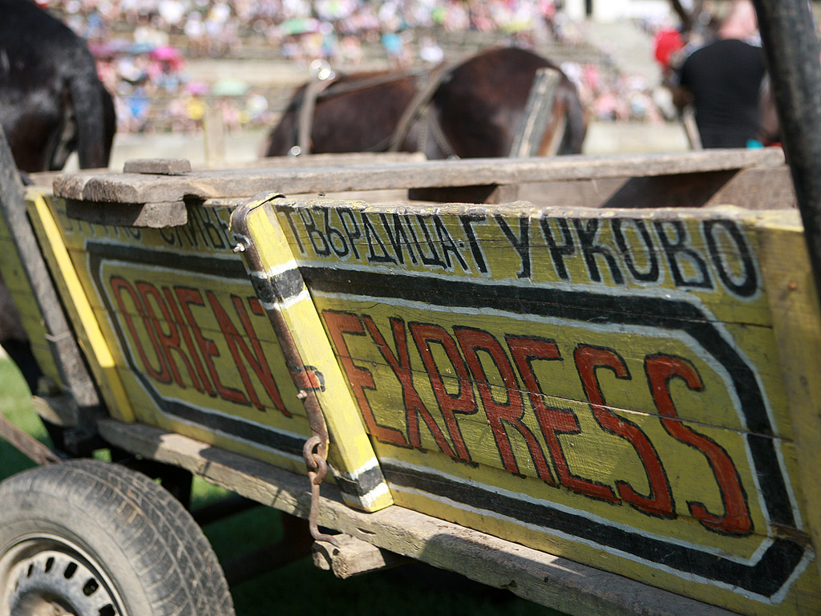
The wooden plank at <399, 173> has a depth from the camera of 89.2 inches.
